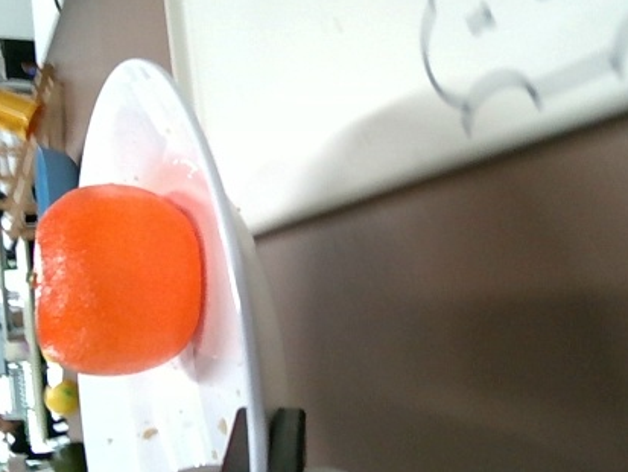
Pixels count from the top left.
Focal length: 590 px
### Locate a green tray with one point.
Green tray not found.

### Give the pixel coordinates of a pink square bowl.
Can't see any pink square bowl.

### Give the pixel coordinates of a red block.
Not in view.

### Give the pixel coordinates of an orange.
(119, 279)

